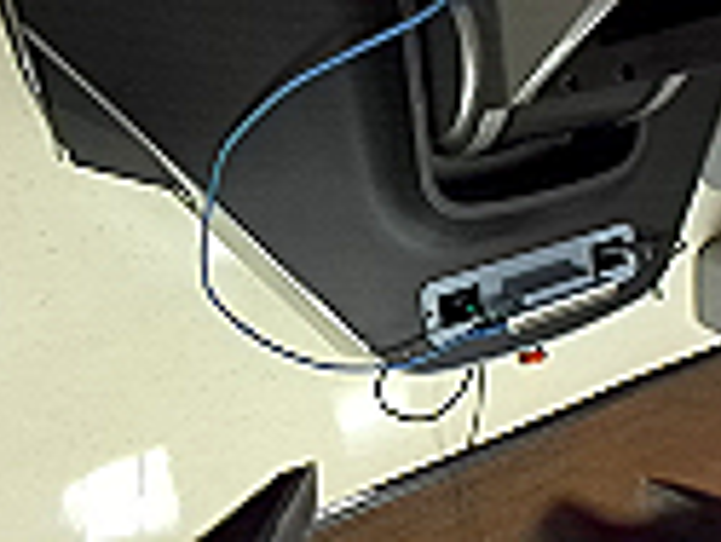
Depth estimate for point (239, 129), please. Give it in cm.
Looks like 34.3 cm.
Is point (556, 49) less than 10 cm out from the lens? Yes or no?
no
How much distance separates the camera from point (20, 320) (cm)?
It's roughly 63.4 cm from the lens.
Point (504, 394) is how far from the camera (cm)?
It's 92.8 cm away.
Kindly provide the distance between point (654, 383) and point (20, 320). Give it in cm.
They're about 111.2 cm apart.
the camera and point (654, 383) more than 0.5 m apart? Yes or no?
yes
